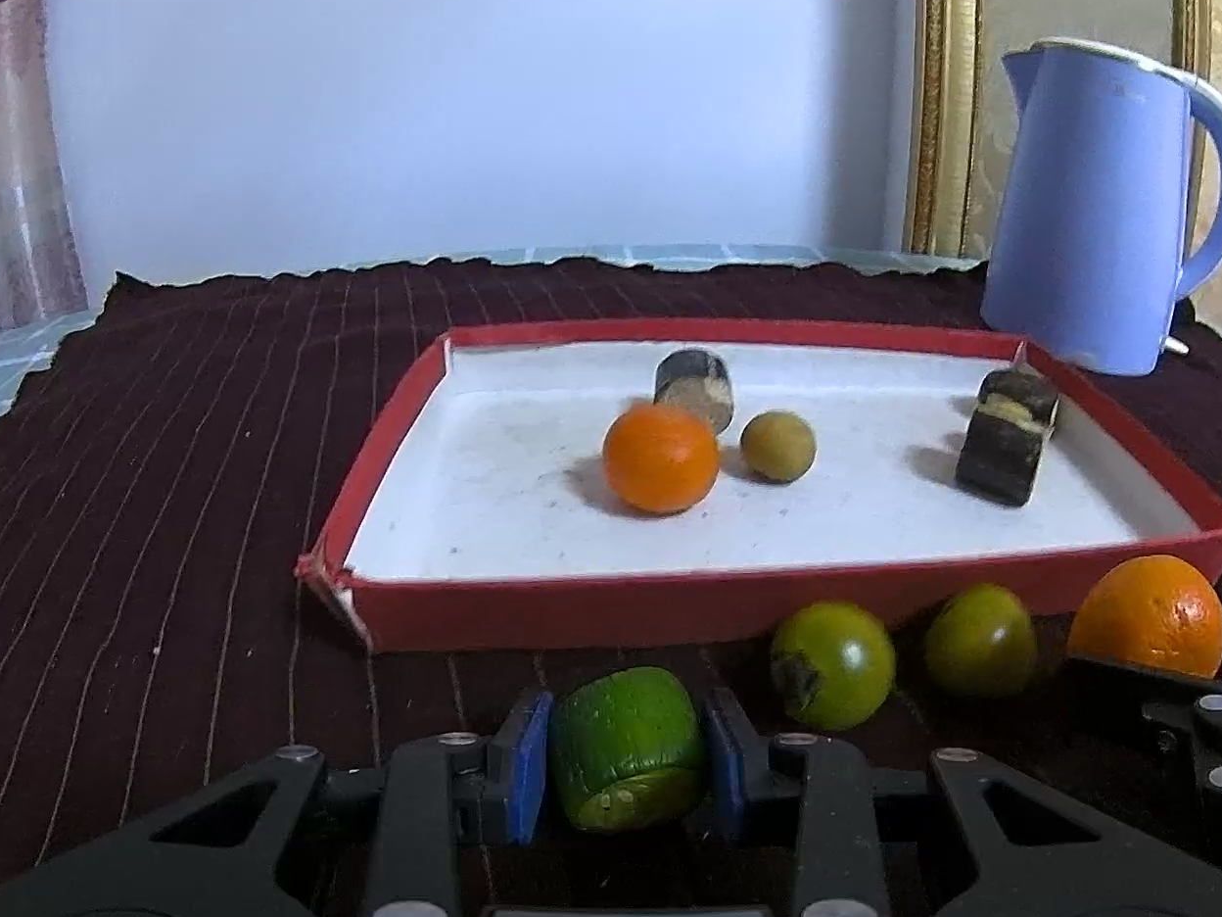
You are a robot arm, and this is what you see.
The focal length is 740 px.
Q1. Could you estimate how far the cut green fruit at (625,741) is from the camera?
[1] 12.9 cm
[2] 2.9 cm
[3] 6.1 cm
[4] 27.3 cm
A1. [1]

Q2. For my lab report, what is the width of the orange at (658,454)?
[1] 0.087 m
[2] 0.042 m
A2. [2]

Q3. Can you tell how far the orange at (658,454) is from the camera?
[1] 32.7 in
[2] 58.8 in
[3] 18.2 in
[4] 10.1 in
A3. [4]

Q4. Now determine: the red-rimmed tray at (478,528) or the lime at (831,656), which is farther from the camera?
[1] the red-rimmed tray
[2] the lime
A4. [1]

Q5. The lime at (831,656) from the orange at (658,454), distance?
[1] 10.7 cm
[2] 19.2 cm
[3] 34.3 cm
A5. [1]

